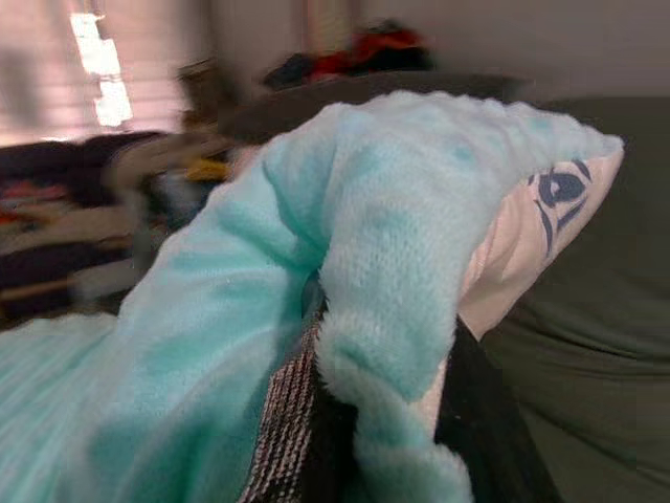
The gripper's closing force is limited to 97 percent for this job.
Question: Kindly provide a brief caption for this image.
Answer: Turquoise plush fabric in a blurred room

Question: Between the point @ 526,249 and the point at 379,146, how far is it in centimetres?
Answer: 8.4 cm

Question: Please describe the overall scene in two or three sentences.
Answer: A soft turquoise fabric item fills much of the foreground, draped over or gripped by something dark, and a pale section with a blue eye-like motif is visible on its right side. Behind it, a dark greenish-grey surface resembling upholstery occupies the right, with red and dark items at the top. The left background is blurred and cluttered, with bright light coming through what appears to be a window.

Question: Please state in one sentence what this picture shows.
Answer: The picture shows a plush, light turquoise fabric item with a white portion bearing a dark blue design, held up close to the camera in a blurred indoor room.

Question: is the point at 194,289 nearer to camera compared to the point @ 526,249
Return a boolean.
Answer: true

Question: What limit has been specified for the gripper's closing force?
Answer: 97 percent

